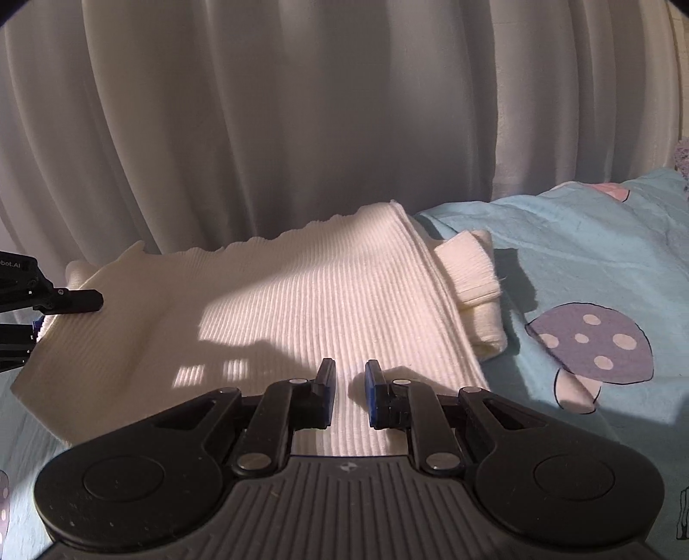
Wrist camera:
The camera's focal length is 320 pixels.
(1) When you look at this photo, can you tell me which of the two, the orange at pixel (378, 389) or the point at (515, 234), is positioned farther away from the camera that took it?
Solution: I don't see the orange anywhere in the frame.
